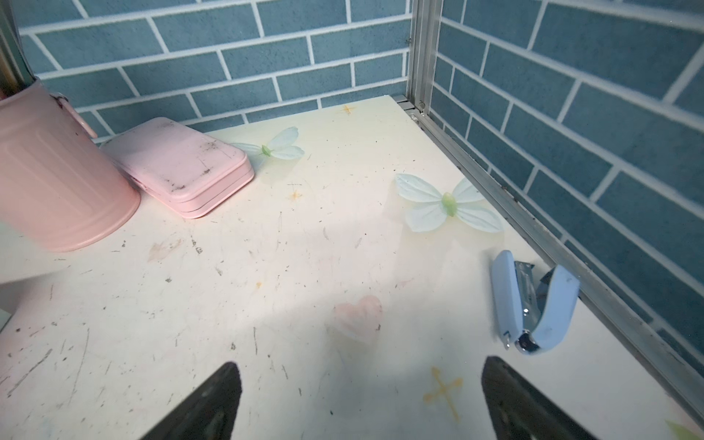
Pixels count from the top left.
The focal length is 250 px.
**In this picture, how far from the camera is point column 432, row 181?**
about 27.3 cm

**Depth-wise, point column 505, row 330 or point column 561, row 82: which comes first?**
point column 505, row 330

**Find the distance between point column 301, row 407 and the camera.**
about 14.8 cm

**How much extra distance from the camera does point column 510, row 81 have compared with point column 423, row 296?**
about 9.1 cm

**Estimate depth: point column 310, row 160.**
about 31.3 cm

